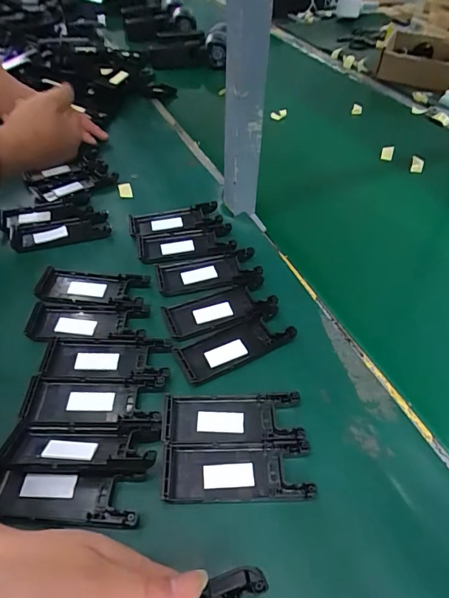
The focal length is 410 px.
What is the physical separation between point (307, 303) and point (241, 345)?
90mm

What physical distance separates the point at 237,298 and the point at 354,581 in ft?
0.769

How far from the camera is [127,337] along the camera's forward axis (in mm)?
365

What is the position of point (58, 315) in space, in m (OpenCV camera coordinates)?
(-0.153, 0.015, 0.381)

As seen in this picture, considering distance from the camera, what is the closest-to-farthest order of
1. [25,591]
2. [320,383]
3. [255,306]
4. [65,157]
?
[25,591] < [320,383] < [255,306] < [65,157]

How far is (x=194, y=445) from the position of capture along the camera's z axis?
12.00 inches

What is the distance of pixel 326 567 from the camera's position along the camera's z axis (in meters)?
0.259

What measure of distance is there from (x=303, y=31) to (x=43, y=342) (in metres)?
1.383

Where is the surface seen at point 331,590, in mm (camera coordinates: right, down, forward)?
(65, 178, 252)

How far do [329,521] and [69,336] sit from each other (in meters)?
0.253

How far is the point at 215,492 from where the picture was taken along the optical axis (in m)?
0.285

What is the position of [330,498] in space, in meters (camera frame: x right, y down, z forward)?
(0.072, 0.136, 0.281)

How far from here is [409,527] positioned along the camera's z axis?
27.2 cm

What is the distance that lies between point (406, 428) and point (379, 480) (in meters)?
0.056

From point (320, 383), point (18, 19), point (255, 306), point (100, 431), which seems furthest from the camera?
point (18, 19)

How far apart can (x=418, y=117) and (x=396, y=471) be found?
682 millimetres

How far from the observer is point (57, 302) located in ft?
1.286

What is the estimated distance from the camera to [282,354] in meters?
0.360

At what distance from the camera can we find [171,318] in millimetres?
381

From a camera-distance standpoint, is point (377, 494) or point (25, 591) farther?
point (377, 494)

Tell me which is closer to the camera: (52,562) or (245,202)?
(52,562)

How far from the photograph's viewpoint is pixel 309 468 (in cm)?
29.5

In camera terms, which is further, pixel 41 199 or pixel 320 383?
pixel 41 199
